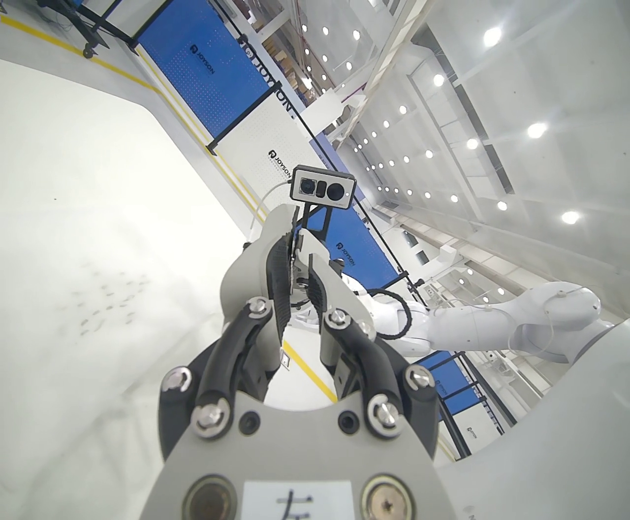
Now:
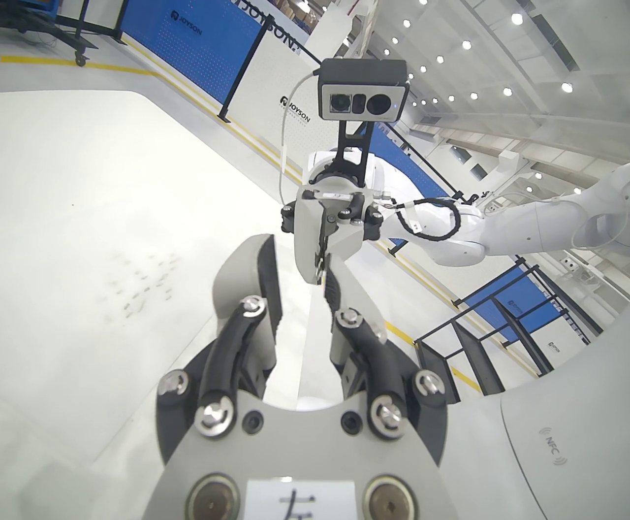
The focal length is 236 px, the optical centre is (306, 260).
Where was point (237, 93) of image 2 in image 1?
[231, 134]
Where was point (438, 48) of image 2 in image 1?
[406, 151]
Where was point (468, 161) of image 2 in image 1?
[415, 246]
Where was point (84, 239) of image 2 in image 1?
[58, 239]
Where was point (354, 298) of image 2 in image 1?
moved
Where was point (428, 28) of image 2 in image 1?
[402, 133]
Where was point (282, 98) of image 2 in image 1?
[271, 151]
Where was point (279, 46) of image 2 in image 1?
[279, 108]
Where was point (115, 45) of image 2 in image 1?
[127, 51]
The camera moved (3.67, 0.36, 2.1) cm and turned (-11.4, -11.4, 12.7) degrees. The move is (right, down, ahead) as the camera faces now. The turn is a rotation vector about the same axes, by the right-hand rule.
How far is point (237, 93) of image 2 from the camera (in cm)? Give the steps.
Match in image 1: (231, 134)
Lens distortion: small
With the camera's turn undone = (231, 134) rotated by (11.4, 11.4, -12.7) degrees = (241, 93)
Parallax in x = 241 − 237 = 4 px, too small to triangulate
Depth by eye ≈ 268.3 cm
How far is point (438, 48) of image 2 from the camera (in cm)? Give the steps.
Match in image 1: (406, 151)
Lens distortion: too large to triangulate
Depth by eye ≈ 479.1 cm
